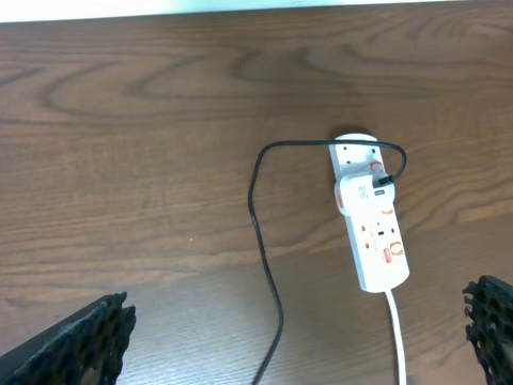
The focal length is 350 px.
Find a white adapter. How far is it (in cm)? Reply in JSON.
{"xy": [364, 202], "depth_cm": 41.7}
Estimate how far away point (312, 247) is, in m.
0.457
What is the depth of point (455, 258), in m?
0.493
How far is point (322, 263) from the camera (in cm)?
45.6
